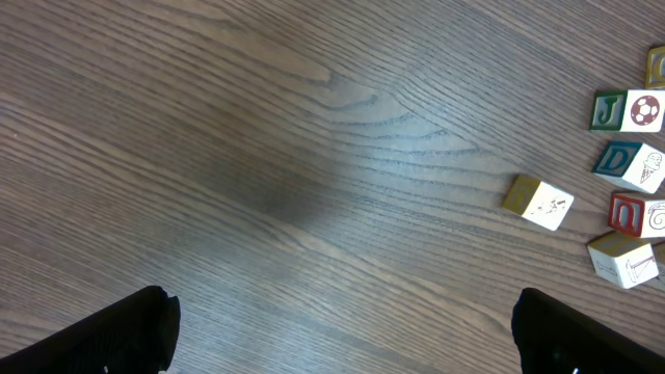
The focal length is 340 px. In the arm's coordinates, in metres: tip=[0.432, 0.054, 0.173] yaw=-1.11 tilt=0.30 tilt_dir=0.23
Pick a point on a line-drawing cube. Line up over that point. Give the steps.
Line-drawing cube: pixel (629, 162)
Where the gripper would land: (317, 193)
Error right in the image: about 0.234 m
Error up in the image: about 0.029 m
Image right, in the arm's axes = (cos(yaw), sin(yaw)) = (cos(-1.11), sin(-1.11)) = (0.445, -0.896)
Image up, in the arm's axes = (-sin(yaw), cos(yaw)) = (0.896, 0.445)
Move = error right * image right + error up * image up = 0.234 * (0.445, -0.896) + 0.029 * (0.896, 0.445) = (0.130, -0.197) m
Goal = tip + move = (0.432, 0.054) + (0.130, -0.197) = (0.562, -0.143) m
Length of the move = sqrt(0.130^2 + (-0.197)^2) = 0.236 m
Lined up to begin with (within 0.02 m)? 0.236 >= 0.02, so no
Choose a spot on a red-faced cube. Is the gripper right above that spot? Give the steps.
Red-faced cube: pixel (636, 209)
Where the gripper would land: (317, 193)
Error right in the image: about 0.251 m
Error up in the image: about -0.009 m
Image right, in the arm's axes = (cos(yaw), sin(yaw)) = (cos(-1.11), sin(-1.11)) = (0.445, -0.896)
Image up, in the arm's axes = (-sin(yaw), cos(yaw)) = (0.896, 0.445)
Move = error right * image right + error up * image up = 0.251 * (0.445, -0.896) + (-0.009) * (0.896, 0.445) = (0.104, -0.229) m
Goal = tip + move = (0.432, 0.054) + (0.104, -0.229) = (0.536, -0.175) m
Length of the move = sqrt(0.104^2 + (-0.229)^2) = 0.252 m
Lined up (within 0.02 m)? 0.252 >= 0.02, so no
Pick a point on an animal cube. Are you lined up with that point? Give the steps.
Animal cube: pixel (536, 201)
Where the gripper would land: (317, 193)
Error right in the image: about 0.162 m
Error up in the image: about 0.000 m
Image right, in the arm's axes = (cos(yaw), sin(yaw)) = (cos(-1.11), sin(-1.11)) = (0.445, -0.896)
Image up, in the arm's axes = (-sin(yaw), cos(yaw)) = (0.896, 0.445)
Move = error right * image right + error up * image up = 0.162 * (0.445, -0.896) + 0.000 * (0.896, 0.445) = (0.072, -0.145) m
Goal = tip + move = (0.432, 0.054) + (0.072, -0.145) = (0.504, -0.091) m
Length of the move = sqrt(0.072^2 + (-0.145)^2) = 0.162 m
Lined up (within 0.02 m)? 0.162 >= 0.02, so no
